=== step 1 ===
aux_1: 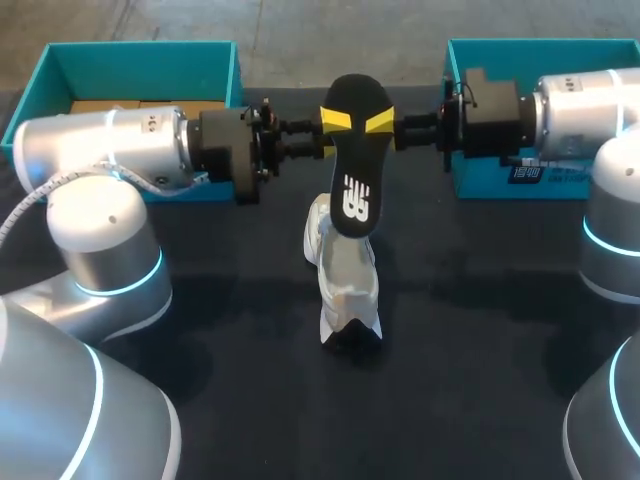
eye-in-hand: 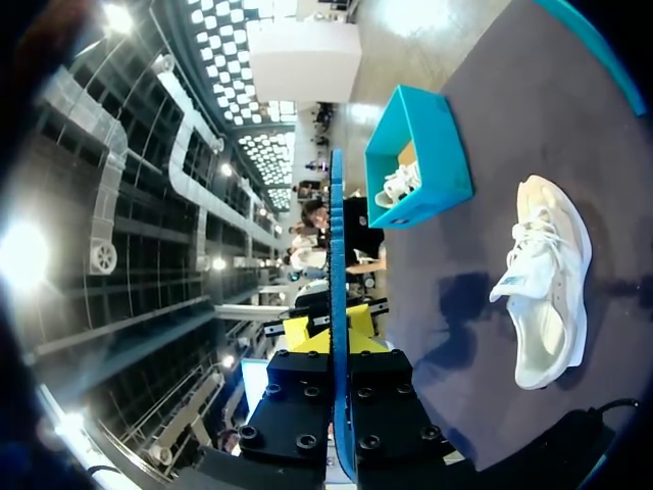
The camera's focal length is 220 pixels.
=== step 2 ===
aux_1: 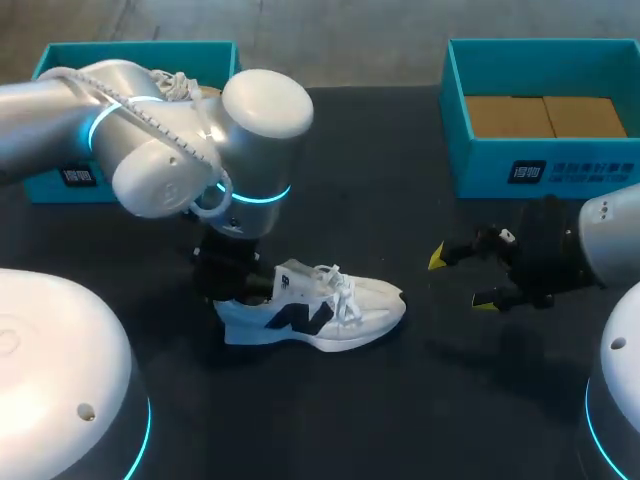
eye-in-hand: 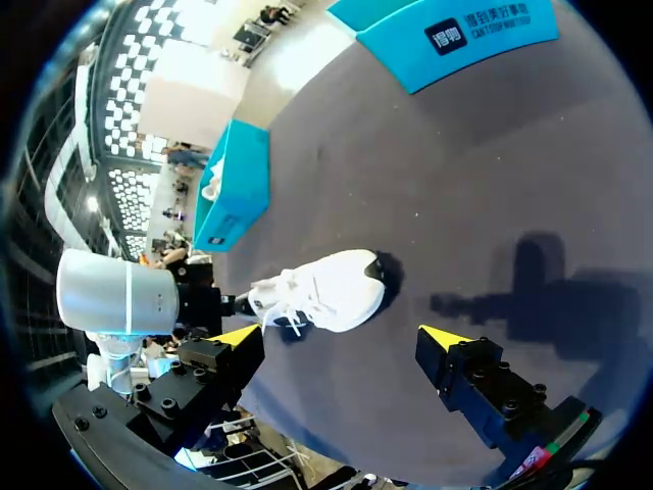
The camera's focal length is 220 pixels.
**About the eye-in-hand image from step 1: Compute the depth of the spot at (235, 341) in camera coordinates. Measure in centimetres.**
Its depth is about 623 cm.

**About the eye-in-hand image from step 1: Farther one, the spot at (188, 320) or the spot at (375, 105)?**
I'd go with the spot at (188, 320).

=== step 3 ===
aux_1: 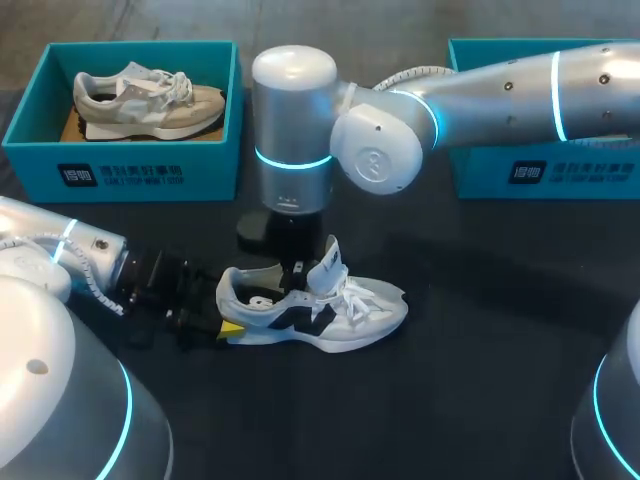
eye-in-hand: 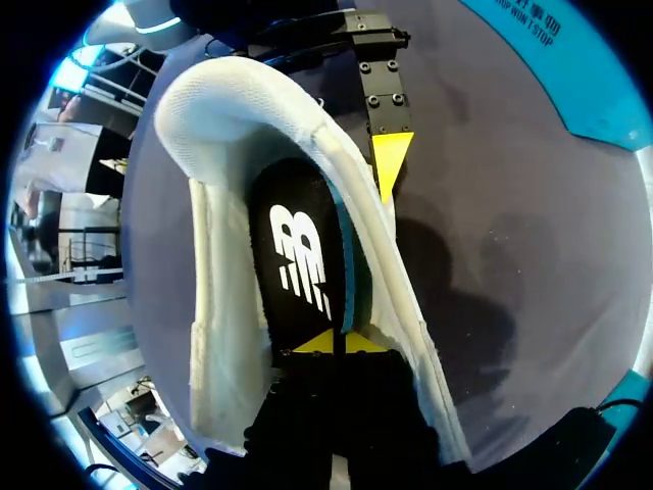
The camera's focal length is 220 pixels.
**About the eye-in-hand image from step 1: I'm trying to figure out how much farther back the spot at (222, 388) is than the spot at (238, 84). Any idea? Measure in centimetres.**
107 cm, approximately.

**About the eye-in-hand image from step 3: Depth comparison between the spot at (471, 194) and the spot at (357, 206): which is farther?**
The spot at (471, 194) lies farther out.

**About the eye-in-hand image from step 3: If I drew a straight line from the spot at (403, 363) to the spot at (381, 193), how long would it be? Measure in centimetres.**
Around 8 cm.

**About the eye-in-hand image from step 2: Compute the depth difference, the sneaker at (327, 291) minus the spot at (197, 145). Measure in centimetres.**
About -426 cm.

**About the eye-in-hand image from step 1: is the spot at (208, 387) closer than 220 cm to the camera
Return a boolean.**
False

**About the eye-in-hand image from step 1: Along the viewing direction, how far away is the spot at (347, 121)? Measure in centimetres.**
The camera is 507 cm from the spot at (347, 121).

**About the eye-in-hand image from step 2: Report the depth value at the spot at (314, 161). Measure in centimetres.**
Close to 41 cm.

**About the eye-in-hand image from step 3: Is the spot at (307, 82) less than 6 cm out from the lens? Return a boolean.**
False

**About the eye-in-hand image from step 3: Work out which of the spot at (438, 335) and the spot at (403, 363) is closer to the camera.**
The closer one is the spot at (403, 363).

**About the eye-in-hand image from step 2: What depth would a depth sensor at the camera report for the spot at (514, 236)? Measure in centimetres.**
Estimated at 18 cm.

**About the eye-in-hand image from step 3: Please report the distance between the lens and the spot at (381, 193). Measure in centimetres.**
Its depth is about 10 cm.

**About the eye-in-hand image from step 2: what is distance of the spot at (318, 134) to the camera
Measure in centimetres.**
42 cm, roughly.

